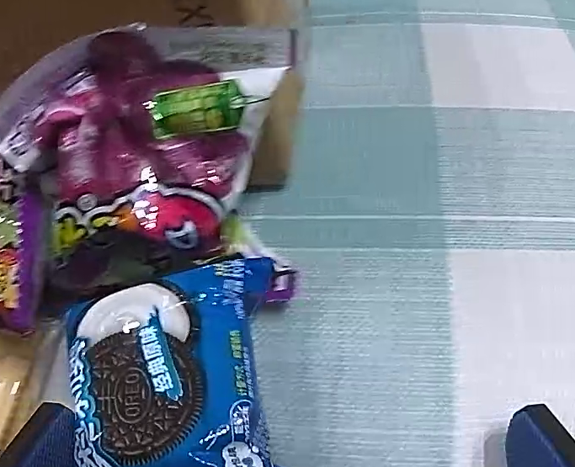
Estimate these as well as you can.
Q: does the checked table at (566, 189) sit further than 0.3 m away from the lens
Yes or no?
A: no
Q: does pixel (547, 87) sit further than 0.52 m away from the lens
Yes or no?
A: no
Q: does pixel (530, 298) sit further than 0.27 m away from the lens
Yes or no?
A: no
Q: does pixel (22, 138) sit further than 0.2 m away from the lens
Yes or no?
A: no
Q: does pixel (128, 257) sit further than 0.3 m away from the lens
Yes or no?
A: no
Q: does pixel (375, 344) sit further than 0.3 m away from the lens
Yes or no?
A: no
